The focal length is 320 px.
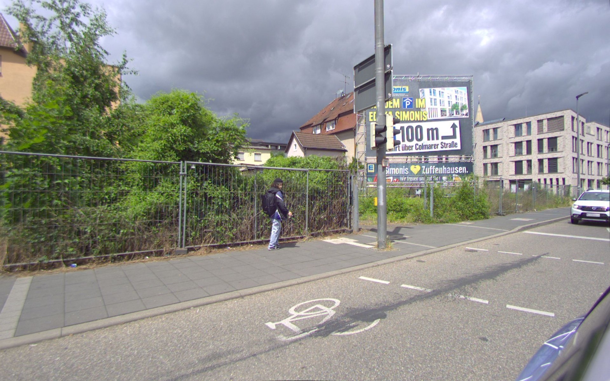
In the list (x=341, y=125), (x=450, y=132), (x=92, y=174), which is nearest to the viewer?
(x=92, y=174)

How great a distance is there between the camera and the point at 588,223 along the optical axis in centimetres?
1344

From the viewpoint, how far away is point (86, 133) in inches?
293

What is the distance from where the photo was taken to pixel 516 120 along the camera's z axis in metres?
58.4

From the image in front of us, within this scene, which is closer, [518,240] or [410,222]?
[518,240]

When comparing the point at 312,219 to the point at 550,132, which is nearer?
the point at 312,219

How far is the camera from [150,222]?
6.90 metres

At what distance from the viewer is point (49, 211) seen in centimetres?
584

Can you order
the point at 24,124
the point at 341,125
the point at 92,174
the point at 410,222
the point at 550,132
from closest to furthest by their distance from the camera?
the point at 24,124, the point at 92,174, the point at 410,222, the point at 341,125, the point at 550,132

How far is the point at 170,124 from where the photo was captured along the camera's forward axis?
7482 mm

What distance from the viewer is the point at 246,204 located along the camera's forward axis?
8.08 metres

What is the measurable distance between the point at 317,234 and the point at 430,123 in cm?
1127

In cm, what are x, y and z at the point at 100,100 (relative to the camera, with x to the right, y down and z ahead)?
(-492, -204, 774)

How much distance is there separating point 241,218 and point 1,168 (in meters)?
4.55

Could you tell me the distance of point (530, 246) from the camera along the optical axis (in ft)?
27.1

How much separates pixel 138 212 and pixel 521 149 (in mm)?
67911

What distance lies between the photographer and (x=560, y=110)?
52245 mm

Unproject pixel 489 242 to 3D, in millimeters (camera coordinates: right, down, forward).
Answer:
(5208, 1488, 8717)

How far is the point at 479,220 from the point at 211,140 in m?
12.0

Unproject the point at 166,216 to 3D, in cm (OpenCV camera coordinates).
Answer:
(-301, 64, 708)

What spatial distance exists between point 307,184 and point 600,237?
9369 mm

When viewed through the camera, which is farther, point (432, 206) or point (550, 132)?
point (550, 132)

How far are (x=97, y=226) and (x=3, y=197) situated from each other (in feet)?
4.92
